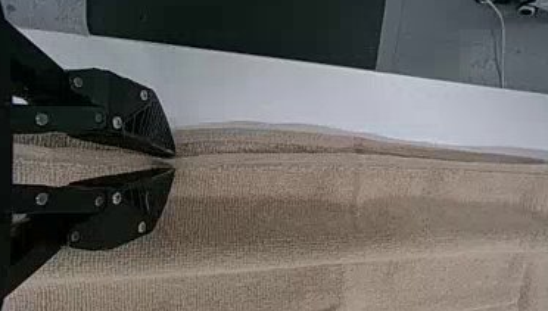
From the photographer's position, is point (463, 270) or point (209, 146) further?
point (463, 270)

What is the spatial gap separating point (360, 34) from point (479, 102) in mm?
435

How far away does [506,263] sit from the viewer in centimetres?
28.0

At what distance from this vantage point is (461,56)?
1.111 metres

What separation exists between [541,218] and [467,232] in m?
0.088

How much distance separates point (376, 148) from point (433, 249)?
91 mm

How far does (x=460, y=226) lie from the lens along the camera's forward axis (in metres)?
0.254

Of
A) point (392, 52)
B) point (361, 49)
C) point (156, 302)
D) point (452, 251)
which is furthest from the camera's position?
point (392, 52)

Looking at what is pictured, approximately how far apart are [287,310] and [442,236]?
13.2cm

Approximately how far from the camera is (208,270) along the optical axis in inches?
8.17

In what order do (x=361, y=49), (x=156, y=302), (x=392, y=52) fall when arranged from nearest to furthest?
(x=156, y=302) → (x=361, y=49) → (x=392, y=52)

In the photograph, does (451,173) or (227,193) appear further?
(451,173)

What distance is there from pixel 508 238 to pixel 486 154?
7.3 cm

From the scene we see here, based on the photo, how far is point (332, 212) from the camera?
0.768 feet

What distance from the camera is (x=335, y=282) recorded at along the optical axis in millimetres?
241

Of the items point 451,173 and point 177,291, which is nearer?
point 177,291

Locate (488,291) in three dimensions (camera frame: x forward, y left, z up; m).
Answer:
(0.281, -0.194, -0.122)

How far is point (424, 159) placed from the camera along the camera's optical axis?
9.90 inches

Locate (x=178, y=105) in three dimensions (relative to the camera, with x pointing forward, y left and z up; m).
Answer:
(0.210, 0.062, 0.033)

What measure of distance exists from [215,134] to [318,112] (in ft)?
0.246

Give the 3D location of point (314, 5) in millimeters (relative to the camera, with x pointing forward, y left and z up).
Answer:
(613, -78, 289)

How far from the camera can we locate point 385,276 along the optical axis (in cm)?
25.3

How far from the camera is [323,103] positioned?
9.06 inches
